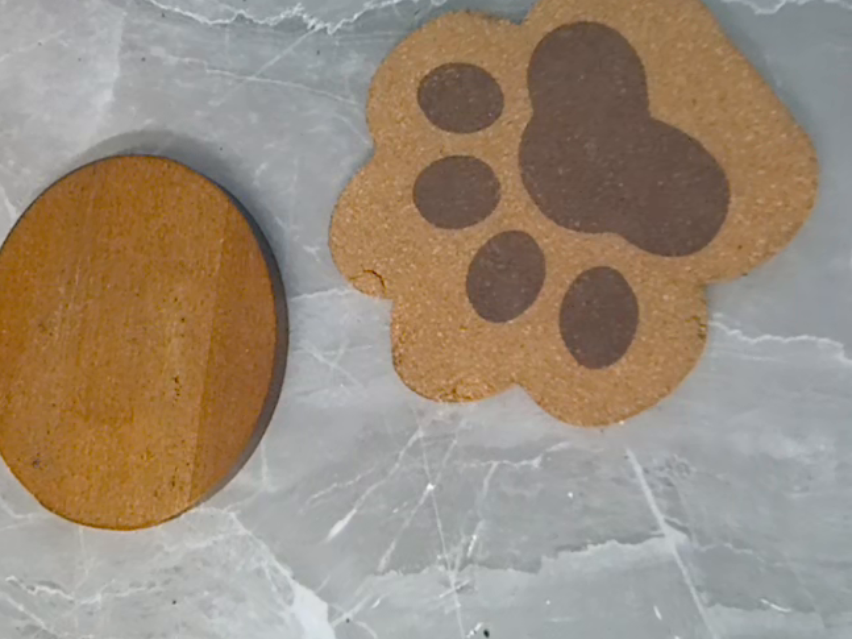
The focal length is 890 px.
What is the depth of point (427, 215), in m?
0.256
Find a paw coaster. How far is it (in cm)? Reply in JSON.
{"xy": [590, 167], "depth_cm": 24.1}
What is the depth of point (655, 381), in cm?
22.8
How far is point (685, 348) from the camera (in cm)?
22.6
